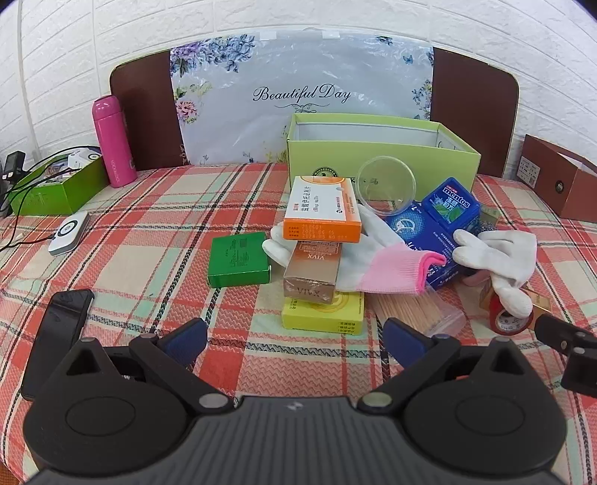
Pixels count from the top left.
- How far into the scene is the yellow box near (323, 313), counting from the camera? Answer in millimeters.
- approximately 215 millimeters
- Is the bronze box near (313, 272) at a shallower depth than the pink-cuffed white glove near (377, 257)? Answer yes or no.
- yes
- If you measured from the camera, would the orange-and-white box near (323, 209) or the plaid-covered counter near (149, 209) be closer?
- the orange-and-white box
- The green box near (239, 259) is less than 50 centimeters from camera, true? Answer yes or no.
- yes
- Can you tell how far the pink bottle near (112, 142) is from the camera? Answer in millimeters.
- approximately 435 millimeters
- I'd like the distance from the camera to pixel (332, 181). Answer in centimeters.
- approximately 30.0 centimeters
